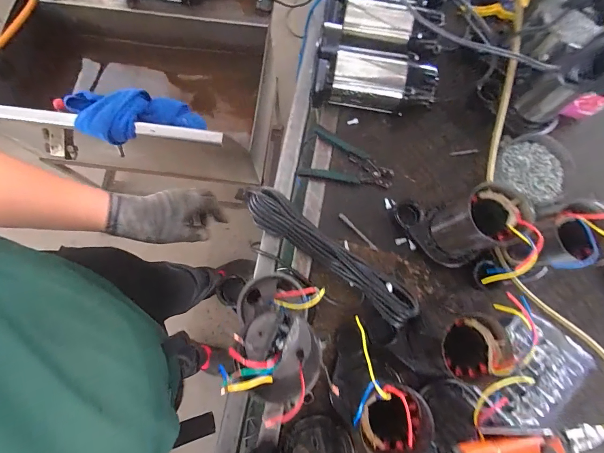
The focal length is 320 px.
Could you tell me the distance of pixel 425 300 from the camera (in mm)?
596

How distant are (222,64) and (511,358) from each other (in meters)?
1.06

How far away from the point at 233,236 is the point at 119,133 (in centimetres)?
91.4

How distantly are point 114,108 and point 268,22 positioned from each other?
1.773ft

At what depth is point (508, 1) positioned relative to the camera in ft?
2.38

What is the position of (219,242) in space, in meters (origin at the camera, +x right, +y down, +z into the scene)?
(-0.369, 0.073, 1.429)

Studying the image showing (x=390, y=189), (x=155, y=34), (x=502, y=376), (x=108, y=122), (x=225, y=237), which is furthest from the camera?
(x=225, y=237)

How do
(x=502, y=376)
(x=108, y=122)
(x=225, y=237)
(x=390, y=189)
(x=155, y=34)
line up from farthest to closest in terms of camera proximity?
(x=225, y=237) > (x=155, y=34) > (x=390, y=189) > (x=108, y=122) > (x=502, y=376)

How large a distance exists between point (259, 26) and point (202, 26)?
0.16 meters

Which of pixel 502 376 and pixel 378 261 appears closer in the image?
pixel 502 376

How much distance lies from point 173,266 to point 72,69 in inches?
29.69

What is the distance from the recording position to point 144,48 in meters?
1.01

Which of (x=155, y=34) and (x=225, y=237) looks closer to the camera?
(x=155, y=34)

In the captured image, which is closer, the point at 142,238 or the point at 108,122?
the point at 142,238

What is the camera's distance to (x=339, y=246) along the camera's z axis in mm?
559

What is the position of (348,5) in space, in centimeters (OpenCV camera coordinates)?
(9.2, -43.3, 62.8)

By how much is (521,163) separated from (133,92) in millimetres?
743

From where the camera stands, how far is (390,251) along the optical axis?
61.7 cm

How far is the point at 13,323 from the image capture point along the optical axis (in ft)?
0.75

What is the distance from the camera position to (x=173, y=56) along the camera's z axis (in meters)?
1.03

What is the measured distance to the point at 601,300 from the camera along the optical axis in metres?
0.61

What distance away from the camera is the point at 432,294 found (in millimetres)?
599

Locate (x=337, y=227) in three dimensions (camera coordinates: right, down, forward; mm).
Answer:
(69, 2, 626)
